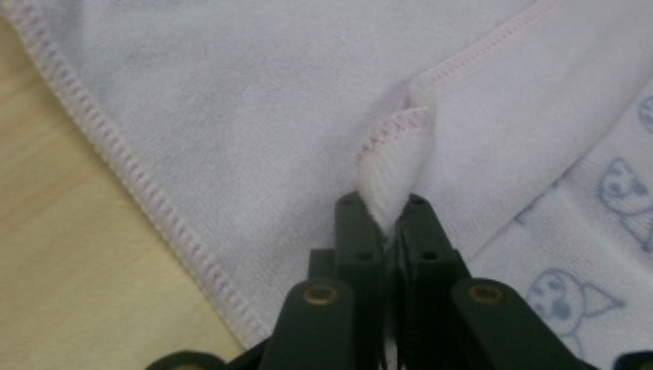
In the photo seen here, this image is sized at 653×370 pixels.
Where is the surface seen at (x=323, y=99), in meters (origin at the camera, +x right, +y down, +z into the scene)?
(-0.001, -0.026, 0.129)

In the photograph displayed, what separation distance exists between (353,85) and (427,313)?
0.268ft

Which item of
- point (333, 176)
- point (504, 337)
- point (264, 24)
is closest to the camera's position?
point (504, 337)

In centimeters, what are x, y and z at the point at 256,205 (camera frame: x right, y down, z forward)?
(-1.6, 0.5, 9.9)

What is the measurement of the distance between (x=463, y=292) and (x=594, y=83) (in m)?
0.14

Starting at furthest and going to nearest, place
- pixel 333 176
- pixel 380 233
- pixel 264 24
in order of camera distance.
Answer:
pixel 264 24 > pixel 333 176 > pixel 380 233

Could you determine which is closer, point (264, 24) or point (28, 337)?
point (28, 337)

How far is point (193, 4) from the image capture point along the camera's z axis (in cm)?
12.6

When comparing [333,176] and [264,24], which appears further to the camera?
[264,24]

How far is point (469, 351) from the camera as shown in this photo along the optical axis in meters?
0.06

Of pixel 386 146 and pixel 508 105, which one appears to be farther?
pixel 508 105

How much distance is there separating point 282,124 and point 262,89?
0.01 meters

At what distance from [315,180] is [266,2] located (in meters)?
0.07

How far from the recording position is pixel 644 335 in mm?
112

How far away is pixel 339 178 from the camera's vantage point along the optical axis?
0.12 m

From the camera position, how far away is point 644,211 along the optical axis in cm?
14.1

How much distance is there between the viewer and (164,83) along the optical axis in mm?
109

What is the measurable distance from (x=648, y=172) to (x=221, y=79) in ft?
0.52

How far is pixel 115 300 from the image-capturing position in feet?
0.33

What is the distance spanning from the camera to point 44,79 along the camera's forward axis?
113 mm

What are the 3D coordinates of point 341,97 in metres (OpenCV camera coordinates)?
(0.005, -0.027, 0.132)

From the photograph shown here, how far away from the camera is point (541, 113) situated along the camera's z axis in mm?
155

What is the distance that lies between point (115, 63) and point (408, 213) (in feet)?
0.26
